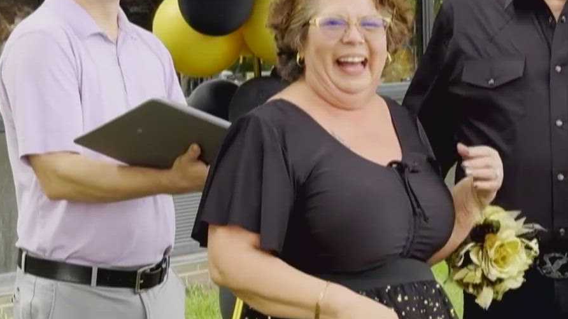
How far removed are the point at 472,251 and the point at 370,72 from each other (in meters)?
0.59

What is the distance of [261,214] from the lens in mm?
3421

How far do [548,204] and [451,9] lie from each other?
61cm

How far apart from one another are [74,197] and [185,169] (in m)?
0.32

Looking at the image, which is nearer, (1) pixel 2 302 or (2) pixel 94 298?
(2) pixel 94 298

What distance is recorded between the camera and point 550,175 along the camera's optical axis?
13.4 ft

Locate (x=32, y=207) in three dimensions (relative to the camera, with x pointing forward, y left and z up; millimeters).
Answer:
(4124, 650, -125)

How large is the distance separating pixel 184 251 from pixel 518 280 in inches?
253

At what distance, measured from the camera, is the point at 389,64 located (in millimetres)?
3918

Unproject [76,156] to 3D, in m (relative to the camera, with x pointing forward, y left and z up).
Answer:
(3.97, 0.52, 0.01)

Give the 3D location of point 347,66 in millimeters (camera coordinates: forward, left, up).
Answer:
(3558, -145, 212)

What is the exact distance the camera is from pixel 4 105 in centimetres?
417

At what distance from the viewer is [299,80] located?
146 inches

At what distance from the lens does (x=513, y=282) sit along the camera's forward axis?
389 centimetres

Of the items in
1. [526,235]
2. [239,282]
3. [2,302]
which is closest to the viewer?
[239,282]

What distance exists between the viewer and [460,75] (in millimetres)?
4193

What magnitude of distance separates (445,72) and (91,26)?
0.95m

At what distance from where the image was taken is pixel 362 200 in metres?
3.47

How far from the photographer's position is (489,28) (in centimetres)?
420

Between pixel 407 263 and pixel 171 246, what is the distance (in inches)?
36.9

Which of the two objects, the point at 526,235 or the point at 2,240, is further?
the point at 2,240

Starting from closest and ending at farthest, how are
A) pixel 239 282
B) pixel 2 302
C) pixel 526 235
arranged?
pixel 239 282 < pixel 526 235 < pixel 2 302

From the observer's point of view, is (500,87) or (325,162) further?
(500,87)
